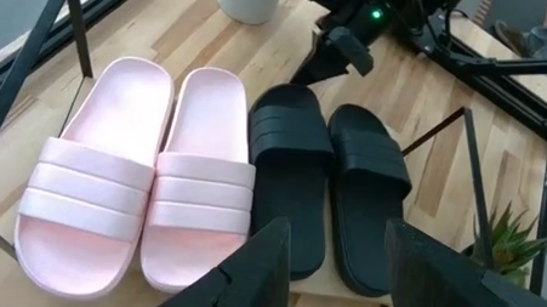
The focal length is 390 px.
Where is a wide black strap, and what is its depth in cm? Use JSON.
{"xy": [286, 129], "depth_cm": 43.6}
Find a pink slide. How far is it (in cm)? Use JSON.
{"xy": [84, 199], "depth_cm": 33.1}
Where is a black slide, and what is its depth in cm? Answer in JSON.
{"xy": [291, 153], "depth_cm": 42.5}
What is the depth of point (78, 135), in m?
0.372
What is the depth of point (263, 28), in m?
0.624
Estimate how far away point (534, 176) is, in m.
0.714
